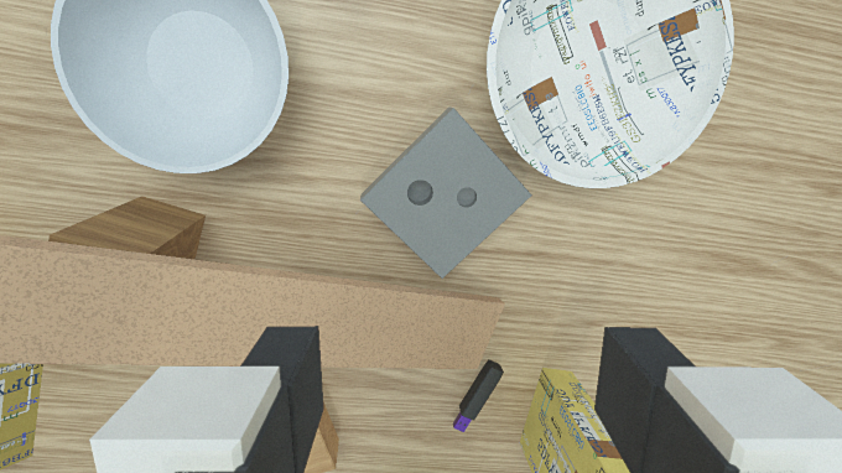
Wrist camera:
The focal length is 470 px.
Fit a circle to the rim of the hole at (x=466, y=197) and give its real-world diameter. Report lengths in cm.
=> 1.1 centimeters.
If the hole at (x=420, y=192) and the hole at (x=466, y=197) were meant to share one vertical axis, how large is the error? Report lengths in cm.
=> 2.6 centimeters.
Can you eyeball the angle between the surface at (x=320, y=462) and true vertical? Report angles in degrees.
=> 90°.
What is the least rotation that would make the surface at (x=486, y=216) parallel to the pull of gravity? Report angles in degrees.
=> 90°.
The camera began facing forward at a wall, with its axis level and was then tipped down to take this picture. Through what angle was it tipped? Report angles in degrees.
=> 73°.
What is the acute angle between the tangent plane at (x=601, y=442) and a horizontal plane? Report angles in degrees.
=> 90°.
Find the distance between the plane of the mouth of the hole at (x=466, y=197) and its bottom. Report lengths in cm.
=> 0.6 centimeters.
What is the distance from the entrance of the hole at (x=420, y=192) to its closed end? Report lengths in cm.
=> 1.1 centimeters.
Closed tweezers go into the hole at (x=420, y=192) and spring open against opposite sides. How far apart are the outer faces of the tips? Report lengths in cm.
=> 1.4 centimeters.
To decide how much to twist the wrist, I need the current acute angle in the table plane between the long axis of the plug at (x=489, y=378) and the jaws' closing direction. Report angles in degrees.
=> 62°.
